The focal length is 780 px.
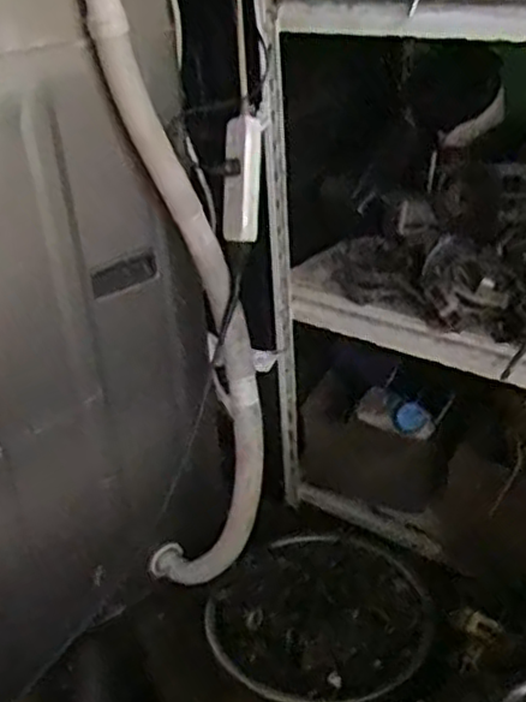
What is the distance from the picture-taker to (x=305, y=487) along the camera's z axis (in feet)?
4.251

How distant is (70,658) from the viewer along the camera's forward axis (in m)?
1.107

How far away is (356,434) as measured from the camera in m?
1.232

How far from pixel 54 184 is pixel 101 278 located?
12.6 cm

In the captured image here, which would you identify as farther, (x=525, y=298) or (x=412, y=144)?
(x=412, y=144)

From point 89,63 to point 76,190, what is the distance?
5.23 inches

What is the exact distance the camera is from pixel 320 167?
1.128 meters

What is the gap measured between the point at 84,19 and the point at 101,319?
0.325m

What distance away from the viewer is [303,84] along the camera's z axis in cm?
101.2

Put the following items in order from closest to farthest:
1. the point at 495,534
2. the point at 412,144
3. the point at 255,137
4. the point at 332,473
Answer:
the point at 255,137 → the point at 495,534 → the point at 412,144 → the point at 332,473

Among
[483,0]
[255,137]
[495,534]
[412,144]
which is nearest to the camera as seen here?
[483,0]

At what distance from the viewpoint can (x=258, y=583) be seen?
1.069m

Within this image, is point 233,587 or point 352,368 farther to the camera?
point 352,368

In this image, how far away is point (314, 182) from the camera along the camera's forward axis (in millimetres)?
1148

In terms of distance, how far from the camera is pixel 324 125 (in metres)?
1.083

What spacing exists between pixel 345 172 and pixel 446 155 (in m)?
0.144

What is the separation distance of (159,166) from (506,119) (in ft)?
1.744

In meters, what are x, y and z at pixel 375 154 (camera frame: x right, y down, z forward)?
(0.160, -0.279, 1.140)

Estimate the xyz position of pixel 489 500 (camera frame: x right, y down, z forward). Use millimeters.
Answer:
(307, 203, 1047)

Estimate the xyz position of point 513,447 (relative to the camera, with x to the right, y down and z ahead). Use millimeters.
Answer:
(341, 132, 1058)

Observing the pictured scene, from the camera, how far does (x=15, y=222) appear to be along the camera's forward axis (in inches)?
35.48

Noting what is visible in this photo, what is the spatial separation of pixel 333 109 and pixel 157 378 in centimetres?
43.1
